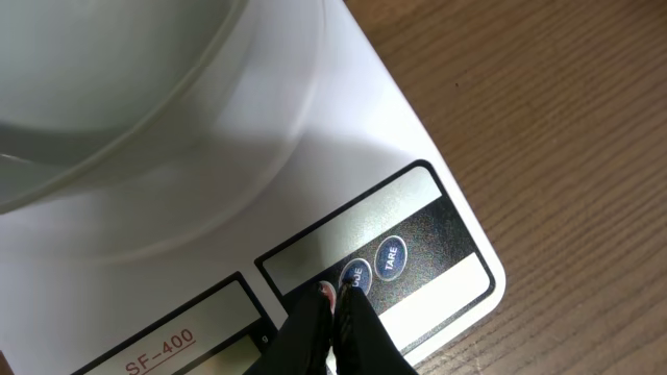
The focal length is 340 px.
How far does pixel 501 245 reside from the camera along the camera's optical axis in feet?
0.455

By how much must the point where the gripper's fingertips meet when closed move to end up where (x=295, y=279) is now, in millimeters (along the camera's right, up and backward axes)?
(-13, 3, -17)

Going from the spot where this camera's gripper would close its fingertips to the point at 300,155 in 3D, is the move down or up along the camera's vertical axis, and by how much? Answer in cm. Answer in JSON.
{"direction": "up", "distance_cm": 4.4}

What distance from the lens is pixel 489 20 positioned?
5.84 inches

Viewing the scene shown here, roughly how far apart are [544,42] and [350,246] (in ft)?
0.416

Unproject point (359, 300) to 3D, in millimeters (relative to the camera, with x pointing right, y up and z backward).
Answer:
(6, -28, -83)

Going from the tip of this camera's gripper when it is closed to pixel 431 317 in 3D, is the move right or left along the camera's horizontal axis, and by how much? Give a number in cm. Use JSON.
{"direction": "right", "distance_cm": 3.5}

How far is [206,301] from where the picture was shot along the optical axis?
10.9cm

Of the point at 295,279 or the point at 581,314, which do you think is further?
the point at 581,314

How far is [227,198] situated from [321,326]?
5.2cm

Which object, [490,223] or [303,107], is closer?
[303,107]

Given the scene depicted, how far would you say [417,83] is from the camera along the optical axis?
14.3 cm

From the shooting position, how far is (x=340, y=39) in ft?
0.387

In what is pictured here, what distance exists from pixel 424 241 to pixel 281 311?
0.054m

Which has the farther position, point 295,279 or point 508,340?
point 508,340

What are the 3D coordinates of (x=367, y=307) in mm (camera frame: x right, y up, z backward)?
(7, -28, -80)

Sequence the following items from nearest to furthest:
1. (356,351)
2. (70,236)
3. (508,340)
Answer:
(356,351) → (70,236) → (508,340)

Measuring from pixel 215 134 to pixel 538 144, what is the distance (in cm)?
13.0

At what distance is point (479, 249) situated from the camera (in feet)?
0.397

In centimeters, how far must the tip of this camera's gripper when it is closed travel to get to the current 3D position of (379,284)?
2.6

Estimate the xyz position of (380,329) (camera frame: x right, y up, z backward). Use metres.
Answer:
(0.009, -0.029, -0.069)

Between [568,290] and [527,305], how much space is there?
1.9cm

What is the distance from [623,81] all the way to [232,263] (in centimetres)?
18.2

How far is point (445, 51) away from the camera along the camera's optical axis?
5.73 inches

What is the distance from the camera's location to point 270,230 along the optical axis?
0.366 ft

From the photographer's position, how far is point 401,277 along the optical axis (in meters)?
0.117

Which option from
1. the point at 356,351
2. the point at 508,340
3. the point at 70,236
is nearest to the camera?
the point at 356,351
